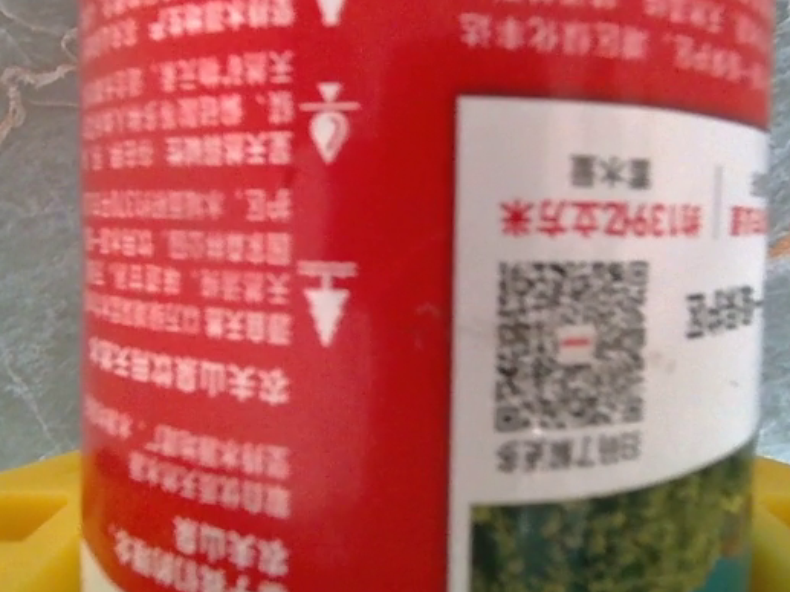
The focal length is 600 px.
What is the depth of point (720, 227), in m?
0.050
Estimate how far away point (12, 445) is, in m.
0.102
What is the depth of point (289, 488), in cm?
4.4
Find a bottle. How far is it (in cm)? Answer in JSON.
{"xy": [425, 124], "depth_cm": 4.2}
